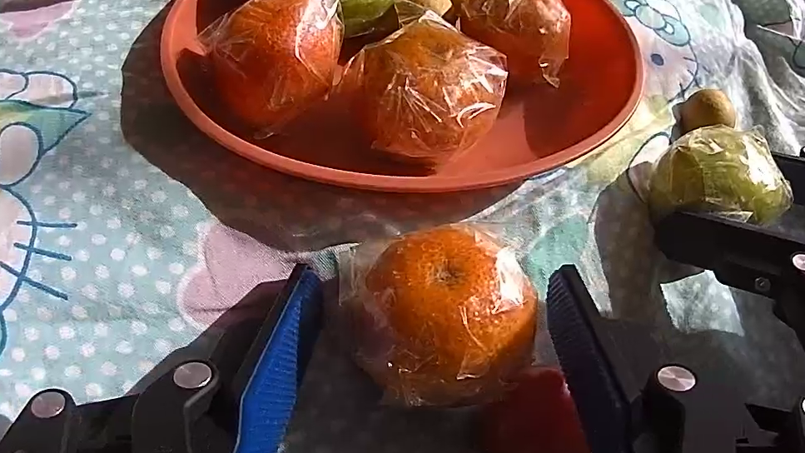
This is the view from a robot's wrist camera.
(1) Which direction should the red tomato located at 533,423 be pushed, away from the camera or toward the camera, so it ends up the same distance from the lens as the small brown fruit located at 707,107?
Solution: away from the camera
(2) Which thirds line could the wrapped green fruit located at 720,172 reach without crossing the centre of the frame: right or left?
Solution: right
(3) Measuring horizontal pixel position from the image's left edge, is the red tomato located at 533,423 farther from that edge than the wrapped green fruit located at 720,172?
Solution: no
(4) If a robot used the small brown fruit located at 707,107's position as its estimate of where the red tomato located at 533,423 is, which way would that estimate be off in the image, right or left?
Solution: right
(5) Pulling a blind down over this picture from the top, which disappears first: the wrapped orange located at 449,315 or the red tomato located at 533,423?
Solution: the wrapped orange
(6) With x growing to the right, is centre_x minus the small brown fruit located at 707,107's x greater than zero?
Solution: no
